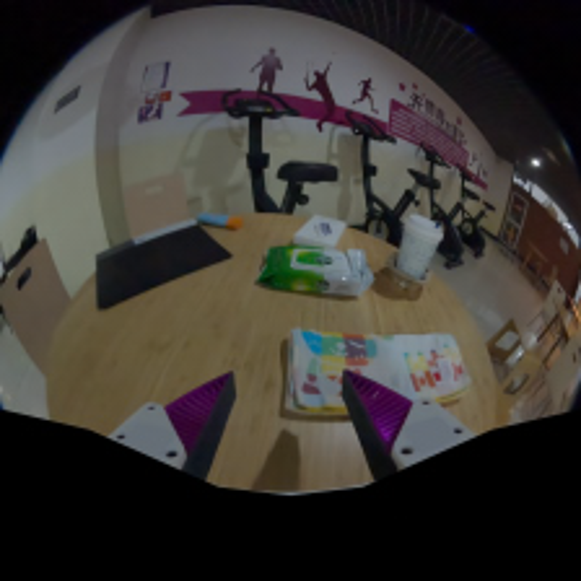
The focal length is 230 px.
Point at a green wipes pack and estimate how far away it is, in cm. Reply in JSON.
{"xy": [312, 271], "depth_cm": 41.1}
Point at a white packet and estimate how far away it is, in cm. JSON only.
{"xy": [322, 232], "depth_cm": 59.0}
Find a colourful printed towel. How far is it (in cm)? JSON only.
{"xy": [372, 369], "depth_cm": 28.1}
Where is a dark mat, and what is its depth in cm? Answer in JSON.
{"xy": [156, 263], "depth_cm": 44.0}
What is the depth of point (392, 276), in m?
0.47
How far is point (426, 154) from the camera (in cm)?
216.2
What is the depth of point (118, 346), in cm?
26.7
